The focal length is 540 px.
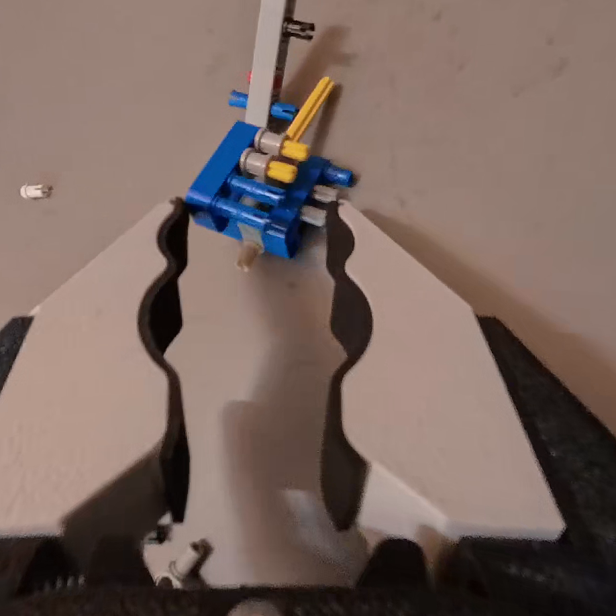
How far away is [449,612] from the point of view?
0.056 meters

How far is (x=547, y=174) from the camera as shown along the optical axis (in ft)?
0.479

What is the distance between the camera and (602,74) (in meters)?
0.146

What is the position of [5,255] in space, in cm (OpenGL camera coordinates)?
(-12.1, 2.2, -20.4)

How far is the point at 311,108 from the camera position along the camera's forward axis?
160mm

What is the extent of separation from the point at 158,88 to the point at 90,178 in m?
0.043

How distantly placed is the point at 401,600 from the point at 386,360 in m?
0.038

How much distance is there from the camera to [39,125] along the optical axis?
213mm

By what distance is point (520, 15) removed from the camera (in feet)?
0.511

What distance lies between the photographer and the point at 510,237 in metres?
0.146

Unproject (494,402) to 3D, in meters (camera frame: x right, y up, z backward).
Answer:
(0.027, -0.013, -0.083)

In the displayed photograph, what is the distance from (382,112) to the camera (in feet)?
0.538

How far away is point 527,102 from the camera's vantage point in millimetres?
151

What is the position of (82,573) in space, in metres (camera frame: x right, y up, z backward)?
(-0.028, -0.032, -0.067)
